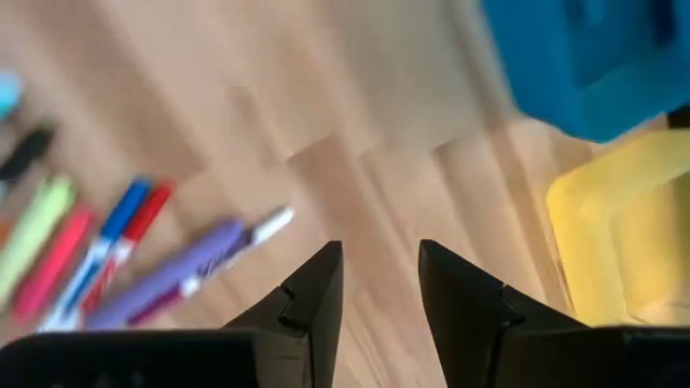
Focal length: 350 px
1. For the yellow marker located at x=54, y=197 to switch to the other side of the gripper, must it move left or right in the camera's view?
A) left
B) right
B
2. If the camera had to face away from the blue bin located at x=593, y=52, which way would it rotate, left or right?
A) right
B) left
B
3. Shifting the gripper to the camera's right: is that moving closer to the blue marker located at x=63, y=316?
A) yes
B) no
B
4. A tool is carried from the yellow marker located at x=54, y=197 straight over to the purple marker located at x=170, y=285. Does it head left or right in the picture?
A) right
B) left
A
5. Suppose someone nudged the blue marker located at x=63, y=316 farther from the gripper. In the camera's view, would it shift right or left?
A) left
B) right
A
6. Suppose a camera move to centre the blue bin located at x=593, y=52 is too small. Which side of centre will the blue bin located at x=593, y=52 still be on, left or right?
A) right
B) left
A
